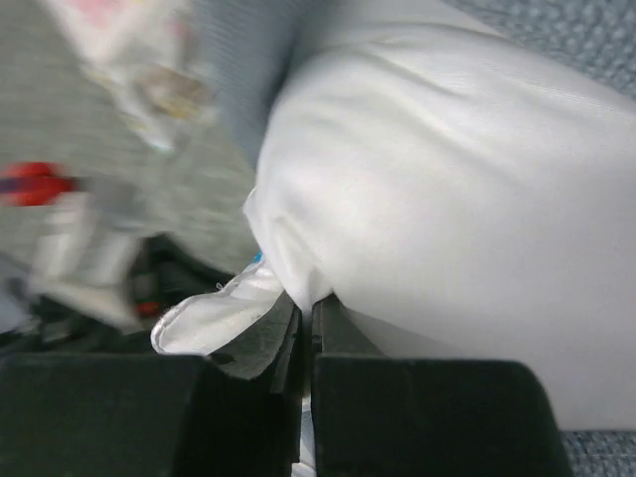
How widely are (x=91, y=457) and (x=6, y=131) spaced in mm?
639

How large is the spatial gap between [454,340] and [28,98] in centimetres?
57.9

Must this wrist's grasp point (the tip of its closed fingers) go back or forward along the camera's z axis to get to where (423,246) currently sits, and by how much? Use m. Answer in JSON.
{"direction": "back", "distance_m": 0.028}

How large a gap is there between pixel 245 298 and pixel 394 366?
0.113 meters

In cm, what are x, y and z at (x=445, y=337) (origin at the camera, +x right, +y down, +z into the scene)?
(3.8, 3.2, 12.3)

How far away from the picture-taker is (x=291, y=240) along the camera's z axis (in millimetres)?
125

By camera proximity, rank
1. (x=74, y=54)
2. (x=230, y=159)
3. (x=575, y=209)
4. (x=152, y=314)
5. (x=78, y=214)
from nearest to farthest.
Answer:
(x=575, y=209) → (x=78, y=214) → (x=152, y=314) → (x=230, y=159) → (x=74, y=54)

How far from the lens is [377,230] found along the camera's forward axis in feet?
0.399

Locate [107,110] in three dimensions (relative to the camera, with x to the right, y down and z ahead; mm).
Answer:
(-244, -141, 432)

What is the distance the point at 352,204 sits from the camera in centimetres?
12.3

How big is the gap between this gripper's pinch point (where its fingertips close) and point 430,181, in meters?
0.059

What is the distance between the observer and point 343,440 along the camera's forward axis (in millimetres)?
30

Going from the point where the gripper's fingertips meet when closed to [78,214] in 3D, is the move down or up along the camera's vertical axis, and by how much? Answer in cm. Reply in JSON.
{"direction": "up", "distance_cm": 2.8}

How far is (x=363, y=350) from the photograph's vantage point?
0.262ft

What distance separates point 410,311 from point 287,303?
1.55 inches

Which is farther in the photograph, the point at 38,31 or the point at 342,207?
the point at 38,31

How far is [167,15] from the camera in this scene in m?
0.312

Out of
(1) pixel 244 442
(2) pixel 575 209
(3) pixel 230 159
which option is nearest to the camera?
(1) pixel 244 442

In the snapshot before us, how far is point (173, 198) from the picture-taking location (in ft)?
1.369

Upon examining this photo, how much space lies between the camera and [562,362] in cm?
12.0

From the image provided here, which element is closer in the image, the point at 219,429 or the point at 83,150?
the point at 219,429

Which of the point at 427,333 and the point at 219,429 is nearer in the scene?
the point at 219,429

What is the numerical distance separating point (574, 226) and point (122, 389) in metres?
0.125

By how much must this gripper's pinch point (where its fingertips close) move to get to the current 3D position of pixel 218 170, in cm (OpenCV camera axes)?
(-10.3, -8.5, 24.1)

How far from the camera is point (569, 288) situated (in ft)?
0.385

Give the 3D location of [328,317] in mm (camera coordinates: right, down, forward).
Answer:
(1, 21, 100)

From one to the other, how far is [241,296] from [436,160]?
82 mm
